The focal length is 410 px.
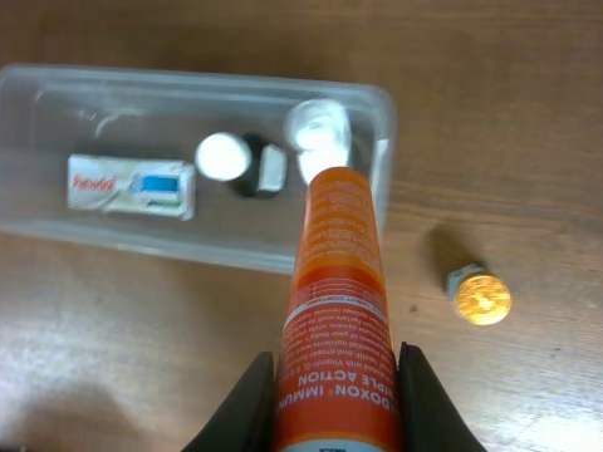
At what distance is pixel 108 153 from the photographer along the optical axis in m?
0.429

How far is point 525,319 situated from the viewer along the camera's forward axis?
349 millimetres

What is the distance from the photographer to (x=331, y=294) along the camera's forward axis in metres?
0.092

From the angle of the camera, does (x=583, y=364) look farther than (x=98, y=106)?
No

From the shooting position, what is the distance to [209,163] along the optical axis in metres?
0.281

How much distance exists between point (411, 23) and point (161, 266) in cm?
33.5

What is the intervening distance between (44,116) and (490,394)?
1.587 feet

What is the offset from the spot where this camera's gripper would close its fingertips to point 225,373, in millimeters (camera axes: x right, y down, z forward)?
(-79, 113, 316)

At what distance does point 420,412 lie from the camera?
0.064m

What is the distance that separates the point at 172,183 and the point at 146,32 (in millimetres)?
169

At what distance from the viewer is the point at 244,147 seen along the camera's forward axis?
0.960ft

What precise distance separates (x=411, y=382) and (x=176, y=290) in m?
0.378

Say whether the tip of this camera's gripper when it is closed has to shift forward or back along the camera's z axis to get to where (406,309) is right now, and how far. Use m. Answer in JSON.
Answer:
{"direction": "forward", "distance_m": 0.276}

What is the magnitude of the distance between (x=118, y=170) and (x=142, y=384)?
0.734 ft

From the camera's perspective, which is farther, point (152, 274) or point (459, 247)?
point (152, 274)

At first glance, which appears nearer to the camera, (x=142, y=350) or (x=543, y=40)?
(x=543, y=40)

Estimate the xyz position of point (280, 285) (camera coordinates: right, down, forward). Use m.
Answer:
(-0.020, 0.058, 0.395)

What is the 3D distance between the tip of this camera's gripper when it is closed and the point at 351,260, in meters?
0.029

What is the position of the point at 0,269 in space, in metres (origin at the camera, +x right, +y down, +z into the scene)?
(-0.337, 0.049, 0.465)

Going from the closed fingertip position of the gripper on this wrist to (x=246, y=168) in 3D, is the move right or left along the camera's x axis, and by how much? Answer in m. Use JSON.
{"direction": "left", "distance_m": 0.043}

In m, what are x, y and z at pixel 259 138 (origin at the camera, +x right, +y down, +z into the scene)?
(-0.033, -0.070, 0.327)

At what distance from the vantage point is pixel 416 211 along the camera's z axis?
36.5 cm

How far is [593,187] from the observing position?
334mm

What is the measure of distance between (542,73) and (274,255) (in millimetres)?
287

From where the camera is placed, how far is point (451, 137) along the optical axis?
35.7 cm
